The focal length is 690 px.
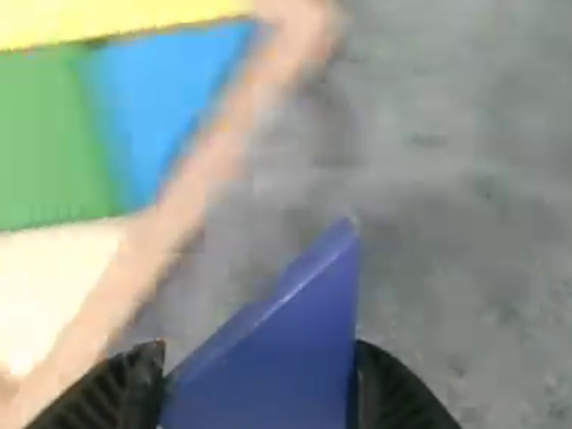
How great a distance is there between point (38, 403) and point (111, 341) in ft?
0.070

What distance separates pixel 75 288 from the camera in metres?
0.149

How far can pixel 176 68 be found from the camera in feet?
0.446

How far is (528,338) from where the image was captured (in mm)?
171

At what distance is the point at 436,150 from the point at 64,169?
80mm

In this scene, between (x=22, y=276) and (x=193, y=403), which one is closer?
(x=193, y=403)

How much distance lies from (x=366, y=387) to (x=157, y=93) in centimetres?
6.9

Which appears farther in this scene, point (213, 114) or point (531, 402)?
point (531, 402)

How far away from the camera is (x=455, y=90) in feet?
0.505

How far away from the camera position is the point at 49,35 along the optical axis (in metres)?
0.129

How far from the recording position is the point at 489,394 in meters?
0.173

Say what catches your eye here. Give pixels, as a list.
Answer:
- dark blue triangle [276,414]

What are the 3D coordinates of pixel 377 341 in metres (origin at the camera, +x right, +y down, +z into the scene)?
(0.022, 0.031, 0.166)

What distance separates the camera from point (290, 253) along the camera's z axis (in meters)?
0.157

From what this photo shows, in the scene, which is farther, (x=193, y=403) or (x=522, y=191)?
(x=522, y=191)

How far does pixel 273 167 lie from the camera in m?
0.152

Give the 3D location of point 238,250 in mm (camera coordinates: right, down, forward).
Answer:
(-11, 8, 155)
